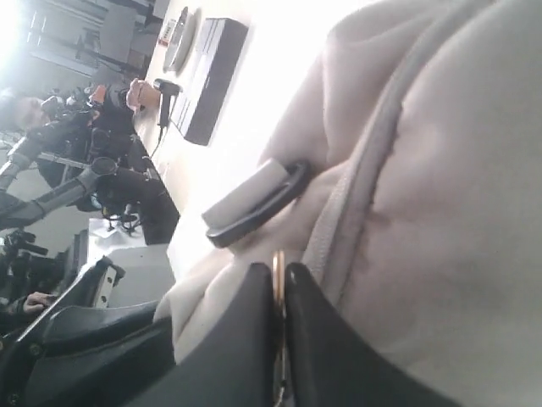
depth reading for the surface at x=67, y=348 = 188 mm
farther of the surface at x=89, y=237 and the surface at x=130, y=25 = the surface at x=130, y=25
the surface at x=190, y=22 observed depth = 1379 mm
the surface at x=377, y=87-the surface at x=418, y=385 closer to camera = the surface at x=418, y=385
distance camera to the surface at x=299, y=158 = 177 mm
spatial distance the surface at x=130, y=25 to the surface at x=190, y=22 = 2043 mm
